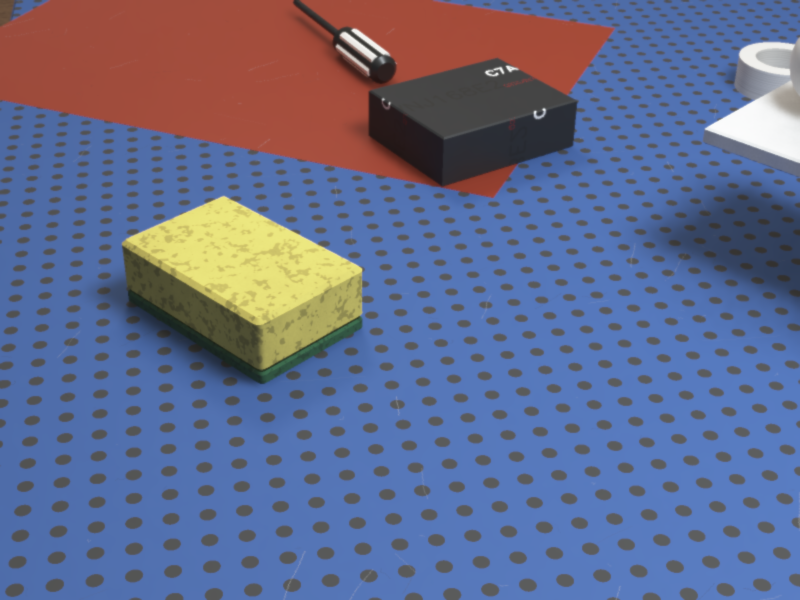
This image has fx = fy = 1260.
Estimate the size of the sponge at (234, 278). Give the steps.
Actual span ≈ 9.5 cm
Opposite edges: (154, 227), (336, 342)
Apparent span = √((336 − 154)² + (342 − 227)²) = 215 px
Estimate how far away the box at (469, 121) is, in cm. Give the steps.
Actual span ≈ 10.3 cm
Opposite edges: (381, 144), (569, 96)
Apparent span = √((569 − 381)² + (144 − 96)²) = 194 px
Distance from the camera = focal length × actual span / apparent span = 1260 × 10.3 / 194 = 66.9 cm
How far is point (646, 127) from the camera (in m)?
0.705
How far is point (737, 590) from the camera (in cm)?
41.1
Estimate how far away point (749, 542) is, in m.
0.429
